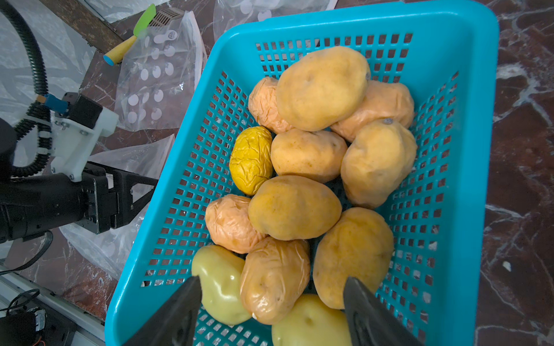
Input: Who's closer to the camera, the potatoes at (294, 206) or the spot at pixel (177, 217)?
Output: The potatoes at (294, 206).
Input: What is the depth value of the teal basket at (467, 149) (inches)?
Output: 5.0 inches.
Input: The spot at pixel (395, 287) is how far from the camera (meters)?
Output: 0.165 meters.
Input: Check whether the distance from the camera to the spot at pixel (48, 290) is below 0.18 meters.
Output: No.
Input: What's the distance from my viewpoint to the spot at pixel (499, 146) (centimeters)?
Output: 20.5 centimeters.
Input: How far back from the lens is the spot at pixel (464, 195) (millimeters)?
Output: 121 millimeters.
